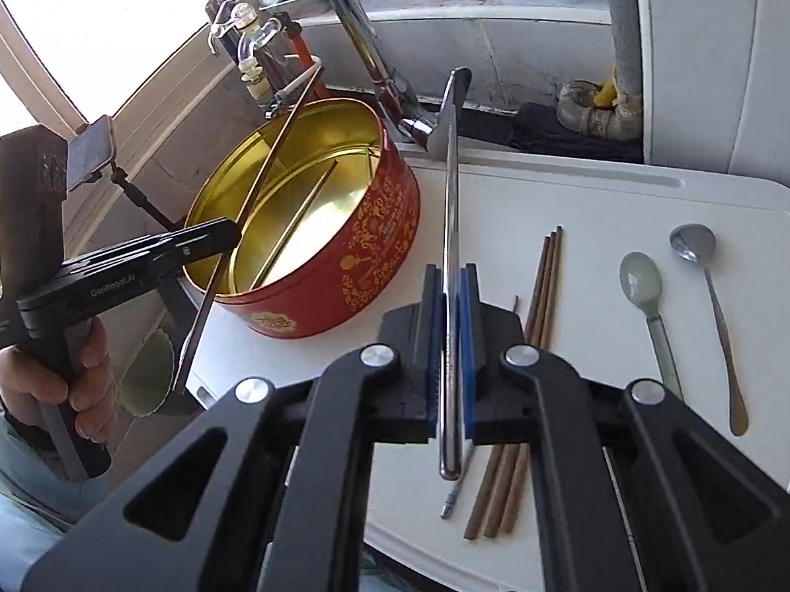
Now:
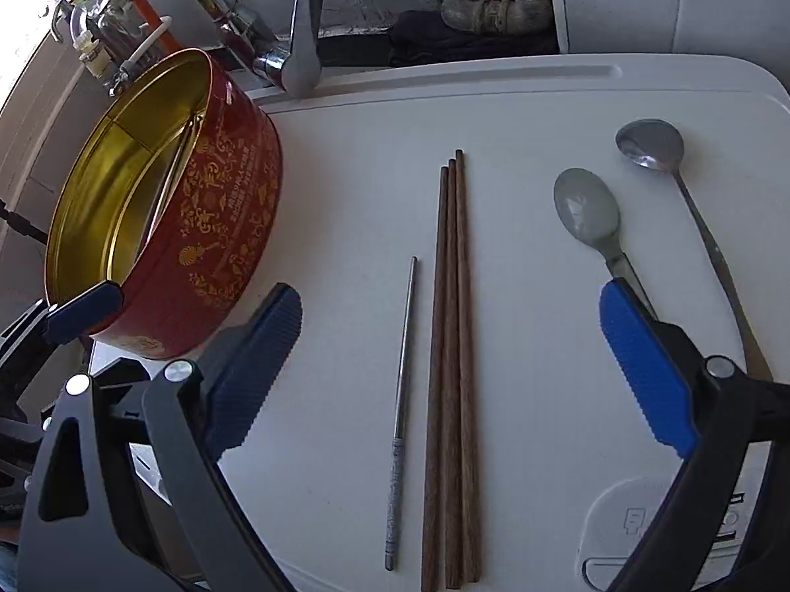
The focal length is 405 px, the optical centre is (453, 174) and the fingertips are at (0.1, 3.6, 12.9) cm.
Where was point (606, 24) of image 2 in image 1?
[681, 145]
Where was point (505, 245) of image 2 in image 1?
[581, 297]
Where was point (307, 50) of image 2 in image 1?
[450, 125]
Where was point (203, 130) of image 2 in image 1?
[377, 172]
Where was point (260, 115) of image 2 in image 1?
[406, 167]
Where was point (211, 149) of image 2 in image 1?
[380, 188]
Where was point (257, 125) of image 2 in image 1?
[406, 174]
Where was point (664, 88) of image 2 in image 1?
[713, 201]
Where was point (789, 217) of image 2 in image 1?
[784, 309]
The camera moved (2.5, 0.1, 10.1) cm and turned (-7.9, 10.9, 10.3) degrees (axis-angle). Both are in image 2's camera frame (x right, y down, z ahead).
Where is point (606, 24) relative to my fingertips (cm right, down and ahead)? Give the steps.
Match in image 1: (681, 145)
Lens distortion: too large to triangulate
Depth ≈ 27.6 cm
Right of the camera ≈ 11.5 cm
Down from the camera ≈ -11.3 cm
Offset = (right, down, depth) − fingertips = (11.5, -11.3, 27.6) − (0.1, 3.6, 12.9) = (11.4, -14.9, 14.7) cm
Between the fingers? no
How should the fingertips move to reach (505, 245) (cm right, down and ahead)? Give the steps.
Match in image 1: (581, 297)
Lens distortion: too large to triangulate
Depth ≈ 21.7 cm
Right of the camera = (x − centre x) × depth / focal length = (505 − 453) × 21.7 / 405 = 2.8 cm
Down from the camera = (y − centre y) × depth / focal length = (245 − 174) × 21.7 / 405 = 3.8 cm
Offset = (right, down, depth) − fingertips = (2.8, 3.8, 21.7) − (0.1, 3.6, 12.9) = (2.7, 0.2, 8.8) cm
Between the fingers? no
